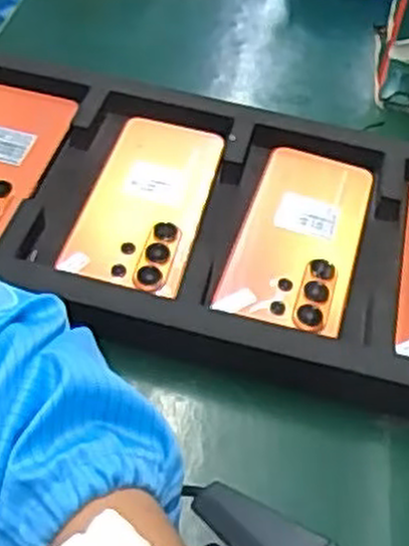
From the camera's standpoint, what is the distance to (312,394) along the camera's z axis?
0.474 m

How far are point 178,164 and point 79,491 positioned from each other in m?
0.286

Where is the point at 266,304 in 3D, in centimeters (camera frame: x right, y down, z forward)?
(3.8, 1.8, 49.4)

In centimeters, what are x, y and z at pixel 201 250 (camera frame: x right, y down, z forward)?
(-0.2, -1.5, 50.6)

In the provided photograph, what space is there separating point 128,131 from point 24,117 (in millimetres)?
79

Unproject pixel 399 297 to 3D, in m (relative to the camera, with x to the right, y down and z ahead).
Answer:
(0.123, 0.014, 0.508)

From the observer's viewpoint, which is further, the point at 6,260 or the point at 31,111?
the point at 31,111

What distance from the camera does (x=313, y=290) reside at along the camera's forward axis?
501mm

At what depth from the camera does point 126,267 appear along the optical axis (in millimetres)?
498

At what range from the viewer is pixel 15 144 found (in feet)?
1.852

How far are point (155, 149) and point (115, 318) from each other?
0.534ft

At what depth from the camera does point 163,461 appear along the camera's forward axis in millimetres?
371

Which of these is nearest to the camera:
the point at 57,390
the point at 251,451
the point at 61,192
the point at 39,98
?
the point at 57,390

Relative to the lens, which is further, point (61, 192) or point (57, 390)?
point (61, 192)

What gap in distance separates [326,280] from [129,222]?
132 mm

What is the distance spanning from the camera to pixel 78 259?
49.6cm

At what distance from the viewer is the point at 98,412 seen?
1.180ft

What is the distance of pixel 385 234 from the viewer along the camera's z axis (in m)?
0.558

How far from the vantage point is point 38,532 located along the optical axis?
331 mm

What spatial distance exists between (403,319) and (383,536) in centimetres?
12.8

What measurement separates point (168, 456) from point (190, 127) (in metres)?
0.292

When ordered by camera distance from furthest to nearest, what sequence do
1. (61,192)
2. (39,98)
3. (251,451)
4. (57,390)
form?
(39,98), (61,192), (251,451), (57,390)

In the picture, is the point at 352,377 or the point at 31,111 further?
the point at 31,111
